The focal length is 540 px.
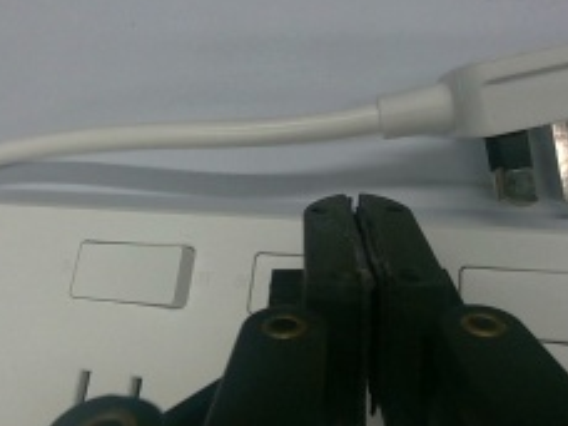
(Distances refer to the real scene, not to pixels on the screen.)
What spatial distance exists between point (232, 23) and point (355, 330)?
0.129m

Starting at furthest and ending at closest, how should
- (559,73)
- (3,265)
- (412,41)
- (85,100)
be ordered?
(85,100), (412,41), (3,265), (559,73)

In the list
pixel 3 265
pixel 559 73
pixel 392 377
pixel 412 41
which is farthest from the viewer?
pixel 412 41

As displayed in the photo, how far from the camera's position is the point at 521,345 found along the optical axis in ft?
0.211

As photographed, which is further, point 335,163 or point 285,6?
point 285,6

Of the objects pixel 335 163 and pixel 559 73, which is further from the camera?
pixel 335 163

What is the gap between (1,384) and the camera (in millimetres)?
126

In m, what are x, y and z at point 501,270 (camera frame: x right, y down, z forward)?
(0.044, 0.012, 0.108)

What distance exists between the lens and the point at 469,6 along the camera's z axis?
6.13 inches

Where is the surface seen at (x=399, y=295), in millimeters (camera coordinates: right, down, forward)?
(15, 11, 72)

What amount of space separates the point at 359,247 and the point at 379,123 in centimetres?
5.2

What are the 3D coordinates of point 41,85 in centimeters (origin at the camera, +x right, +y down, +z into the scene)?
(-8.2, -4.3, 18.5)

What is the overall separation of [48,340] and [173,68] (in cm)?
9.1

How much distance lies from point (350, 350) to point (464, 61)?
10.7 cm

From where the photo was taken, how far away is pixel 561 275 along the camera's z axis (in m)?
0.104

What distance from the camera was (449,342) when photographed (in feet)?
0.216

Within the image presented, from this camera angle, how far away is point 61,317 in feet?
0.419

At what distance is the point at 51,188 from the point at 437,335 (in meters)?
0.138

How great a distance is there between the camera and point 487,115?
0.111 metres

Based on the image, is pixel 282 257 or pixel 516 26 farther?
pixel 516 26

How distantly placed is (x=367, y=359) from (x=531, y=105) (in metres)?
0.066

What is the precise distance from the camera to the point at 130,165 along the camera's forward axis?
166 mm

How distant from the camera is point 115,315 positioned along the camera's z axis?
0.124 metres
